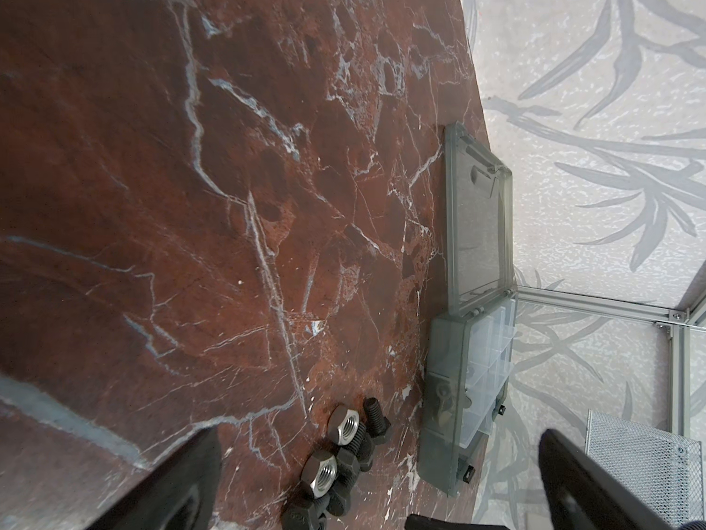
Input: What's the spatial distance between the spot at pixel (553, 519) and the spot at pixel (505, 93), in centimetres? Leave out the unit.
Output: 49.7
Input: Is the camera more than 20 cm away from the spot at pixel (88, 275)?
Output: Nope
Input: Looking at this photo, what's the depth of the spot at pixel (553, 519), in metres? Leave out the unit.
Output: 0.082
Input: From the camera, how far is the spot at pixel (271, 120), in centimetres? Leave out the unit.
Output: 17.1
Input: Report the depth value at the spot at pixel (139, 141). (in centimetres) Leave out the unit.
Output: 12.7
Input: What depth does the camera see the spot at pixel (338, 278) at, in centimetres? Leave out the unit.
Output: 22.7
